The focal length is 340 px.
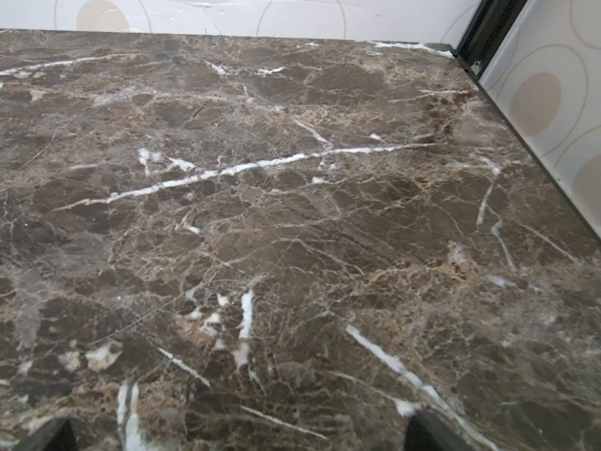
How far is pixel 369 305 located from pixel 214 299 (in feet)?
0.277

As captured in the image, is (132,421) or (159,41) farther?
(159,41)

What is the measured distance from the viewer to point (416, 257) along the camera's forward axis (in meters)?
0.223

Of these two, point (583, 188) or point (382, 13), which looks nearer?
point (583, 188)

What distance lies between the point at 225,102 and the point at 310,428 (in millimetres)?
233

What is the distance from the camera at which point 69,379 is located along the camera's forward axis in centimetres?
14.0

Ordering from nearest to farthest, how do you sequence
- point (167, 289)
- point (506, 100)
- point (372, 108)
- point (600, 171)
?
point (167, 289) < point (372, 108) < point (600, 171) < point (506, 100)

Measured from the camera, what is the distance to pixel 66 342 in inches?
5.85

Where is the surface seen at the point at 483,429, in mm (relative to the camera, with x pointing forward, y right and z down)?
(169, 80, 87)

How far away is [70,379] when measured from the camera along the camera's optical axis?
14.0 cm

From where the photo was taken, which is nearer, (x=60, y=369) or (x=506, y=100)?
(x=60, y=369)

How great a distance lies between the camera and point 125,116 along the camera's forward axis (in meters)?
0.252

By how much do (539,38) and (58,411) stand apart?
494mm

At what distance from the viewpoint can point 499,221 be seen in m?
0.254

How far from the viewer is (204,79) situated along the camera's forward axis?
0.981 feet

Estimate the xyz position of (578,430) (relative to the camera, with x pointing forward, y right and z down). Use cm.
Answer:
(17.9, 12.4, 8.8)

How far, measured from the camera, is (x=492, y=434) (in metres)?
0.169

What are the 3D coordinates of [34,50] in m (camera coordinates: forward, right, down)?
(0.285, -0.246, -0.152)

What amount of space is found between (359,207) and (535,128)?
262mm

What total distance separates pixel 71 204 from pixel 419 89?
307mm

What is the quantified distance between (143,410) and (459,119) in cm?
31.4

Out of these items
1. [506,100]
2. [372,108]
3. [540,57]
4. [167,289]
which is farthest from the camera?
[506,100]

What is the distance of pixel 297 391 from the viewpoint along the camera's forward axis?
0.160m
